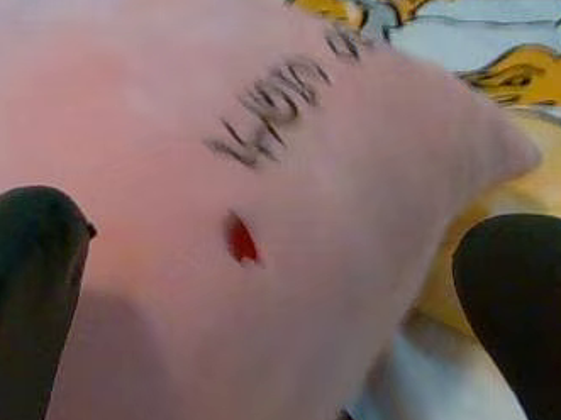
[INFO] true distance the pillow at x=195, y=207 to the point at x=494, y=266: 6.7 cm.
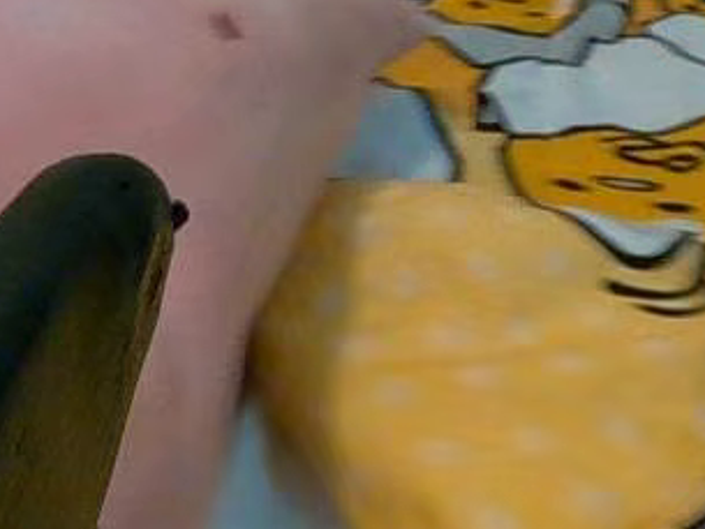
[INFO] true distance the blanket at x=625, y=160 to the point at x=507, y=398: 20.5 cm.
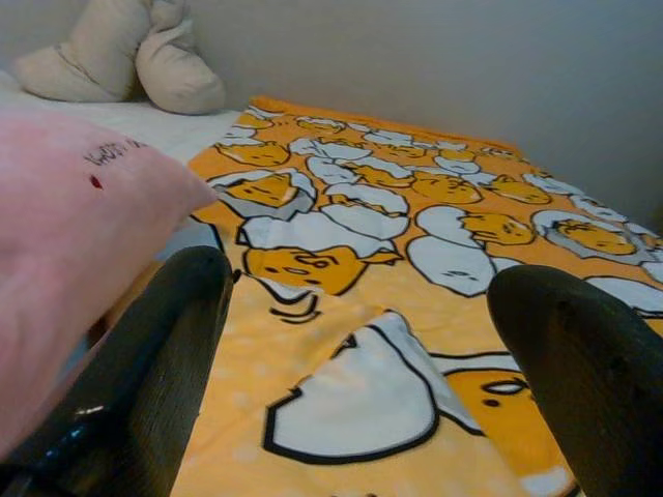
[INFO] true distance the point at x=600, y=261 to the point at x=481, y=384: 40.1 cm.
